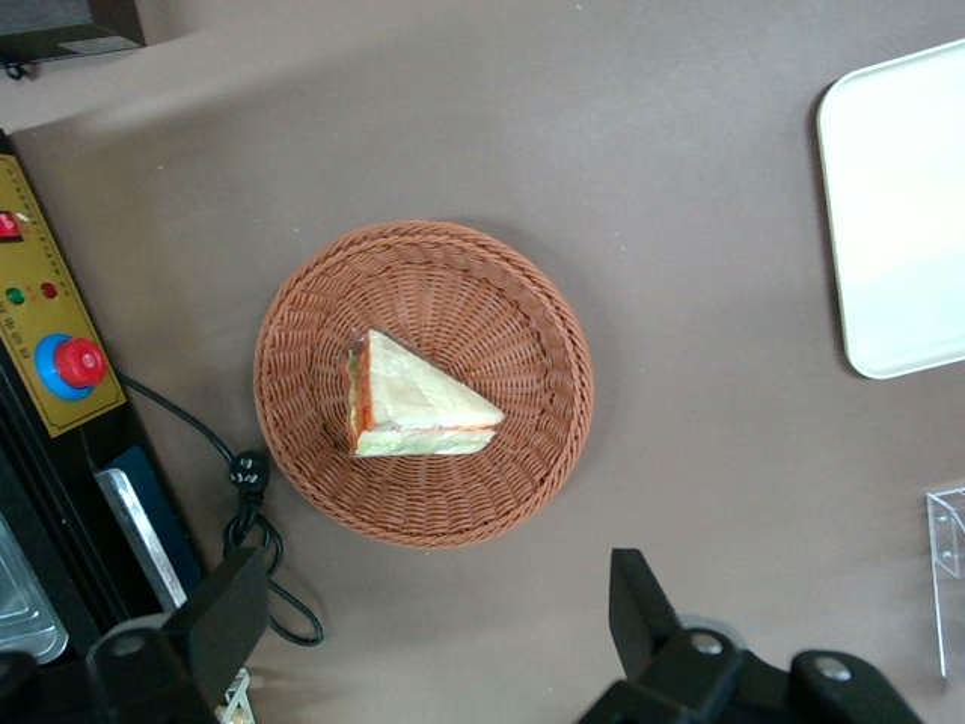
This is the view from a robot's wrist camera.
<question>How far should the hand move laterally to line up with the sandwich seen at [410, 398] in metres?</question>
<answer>Relative to the jaws, the side-to-side position of the sandwich seen at [410, 398] is 0.046m left.</answer>
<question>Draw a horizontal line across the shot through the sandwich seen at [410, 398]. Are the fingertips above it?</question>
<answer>No.</answer>
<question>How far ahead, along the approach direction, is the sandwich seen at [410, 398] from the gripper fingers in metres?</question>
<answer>Measured along the approach axis, the fingertips are short of the sandwich seen at [410, 398] by 0.302m.</answer>
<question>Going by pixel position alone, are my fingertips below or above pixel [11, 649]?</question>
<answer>The fingertips appear above pixel [11, 649] in the photo.</answer>
